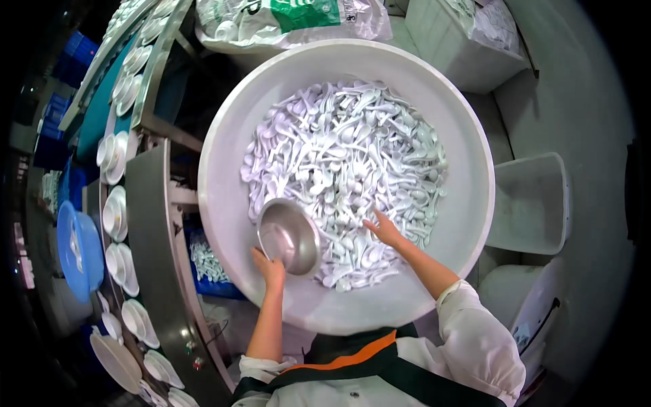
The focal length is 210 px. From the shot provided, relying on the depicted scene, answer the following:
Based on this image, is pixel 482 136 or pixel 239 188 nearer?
pixel 482 136

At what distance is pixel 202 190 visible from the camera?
0.519 meters

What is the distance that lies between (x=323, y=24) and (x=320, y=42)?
0.081 metres

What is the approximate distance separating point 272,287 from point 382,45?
0.749 m

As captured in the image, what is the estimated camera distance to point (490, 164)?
18.73 inches

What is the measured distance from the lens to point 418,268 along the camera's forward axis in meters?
0.427

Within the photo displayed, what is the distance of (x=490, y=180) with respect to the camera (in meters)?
0.470

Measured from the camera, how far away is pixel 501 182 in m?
1.046

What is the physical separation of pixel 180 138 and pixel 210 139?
15.0 centimetres

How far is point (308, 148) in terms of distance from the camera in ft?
2.385

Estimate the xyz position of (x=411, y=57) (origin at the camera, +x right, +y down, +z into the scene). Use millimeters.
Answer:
(279, -427, 517)

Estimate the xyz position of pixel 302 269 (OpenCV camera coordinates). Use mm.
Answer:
(-66, 244, 632)

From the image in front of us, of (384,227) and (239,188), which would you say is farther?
(239,188)

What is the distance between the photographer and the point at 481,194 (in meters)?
0.492

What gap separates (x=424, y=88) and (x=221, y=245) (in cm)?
84.3

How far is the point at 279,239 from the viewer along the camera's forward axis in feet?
2.199

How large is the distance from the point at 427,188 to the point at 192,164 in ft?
3.076

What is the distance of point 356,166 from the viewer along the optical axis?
2.286 ft

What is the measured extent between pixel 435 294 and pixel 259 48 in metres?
0.823

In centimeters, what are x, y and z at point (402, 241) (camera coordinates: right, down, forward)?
(19.2, 11.9, 47.5)
